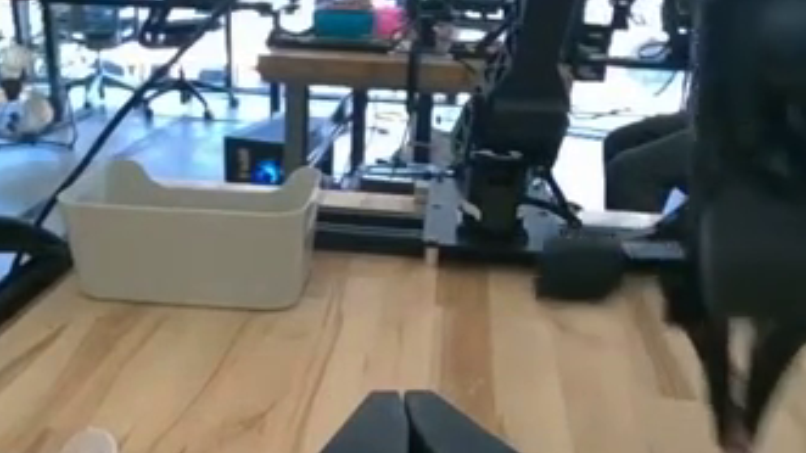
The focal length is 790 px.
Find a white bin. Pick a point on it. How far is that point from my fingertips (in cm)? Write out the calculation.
Where the fingertips would meet: pixel (407, 434), depth ≈ 11.0 cm
White bin: pixel (178, 247), depth ≈ 59.9 cm
Forward = object depth - fingertip depth = 59.9 - 11.0 = 48.9 cm
Right of the fingertips ≈ -12.8 cm
Down from the fingertips ≈ -5.6 cm
Total distance = √(forward² + right² + down²) = √(48.9² + (-12.8)² + (-5.6)²) = 50.9 cm
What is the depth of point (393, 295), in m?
0.66
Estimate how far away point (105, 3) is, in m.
3.46
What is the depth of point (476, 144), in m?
0.69
